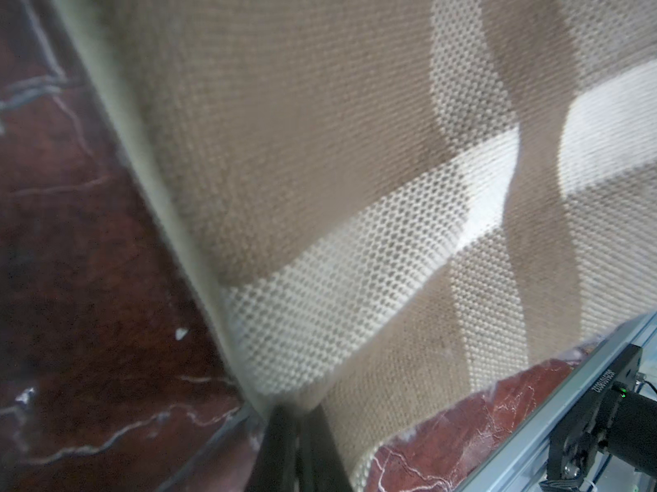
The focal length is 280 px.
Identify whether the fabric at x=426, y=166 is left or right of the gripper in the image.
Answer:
right
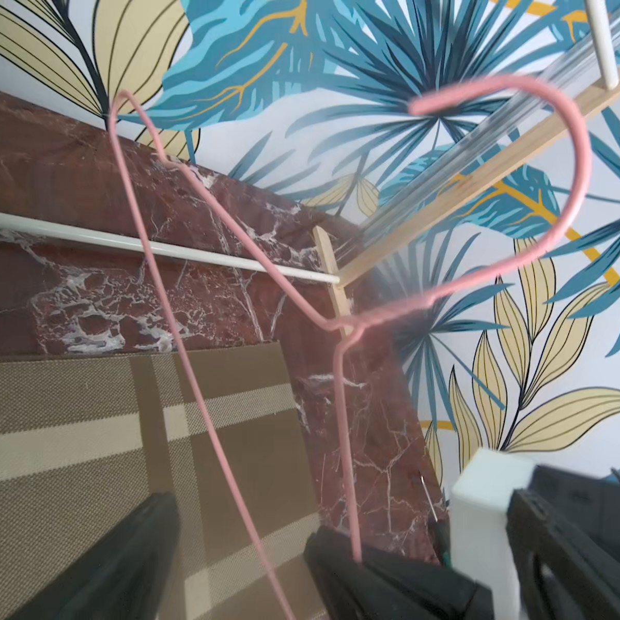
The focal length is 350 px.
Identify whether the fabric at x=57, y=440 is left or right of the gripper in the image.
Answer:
left
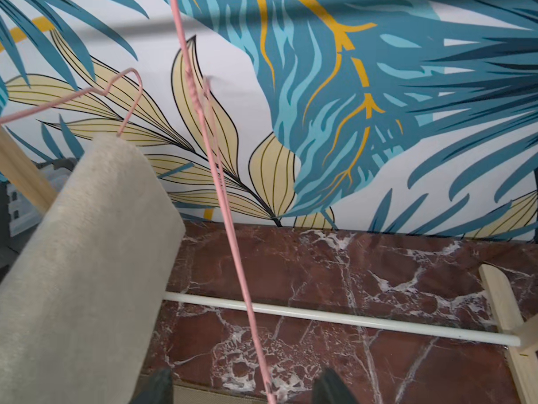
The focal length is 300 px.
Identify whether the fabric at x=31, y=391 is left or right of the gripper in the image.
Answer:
left
